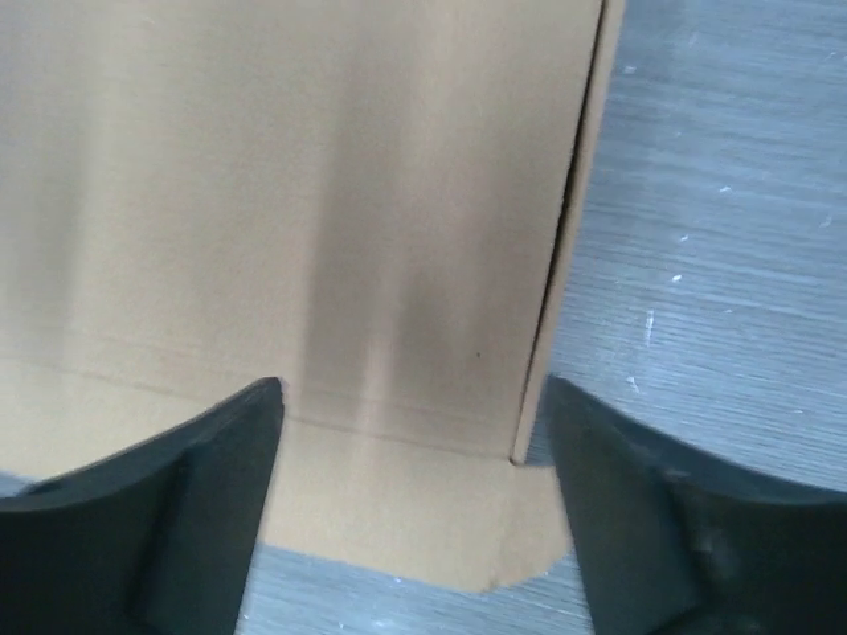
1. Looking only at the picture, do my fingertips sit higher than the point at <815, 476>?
yes
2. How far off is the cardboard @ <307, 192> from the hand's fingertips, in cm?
8.1 centimeters
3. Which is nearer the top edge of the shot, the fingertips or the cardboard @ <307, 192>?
the cardboard @ <307, 192>
